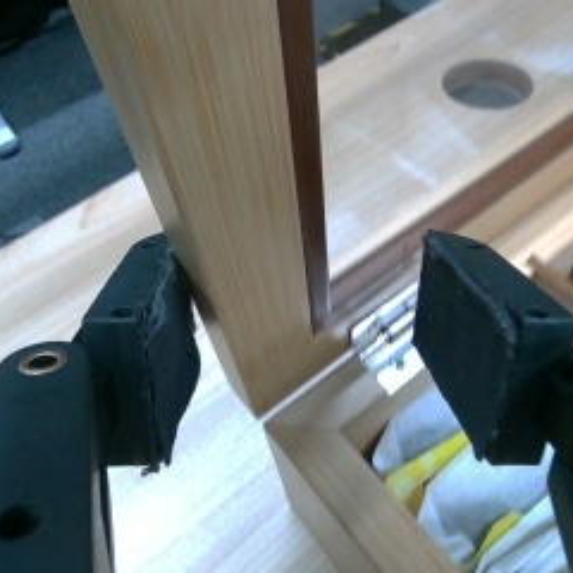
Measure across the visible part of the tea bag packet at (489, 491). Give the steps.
Actual span ≈ 1.9 cm
Opposite edges: (456, 457), (509, 512)
Apparent span = sqrt((509 - 456)^2 + (512 - 457)^2) = 76 px
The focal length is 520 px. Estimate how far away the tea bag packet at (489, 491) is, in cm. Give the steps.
Distance from the camera = focal length * actual span / apparent span = 520 * 1.9 / 76 = 13.0 cm
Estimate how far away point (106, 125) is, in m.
1.439
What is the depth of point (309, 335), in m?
0.112
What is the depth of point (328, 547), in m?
0.151
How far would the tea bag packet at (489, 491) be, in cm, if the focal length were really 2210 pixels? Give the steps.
Distance from the camera = focal length * actual span / apparent span = 2210 * 1.9 / 76 = 55.2 cm
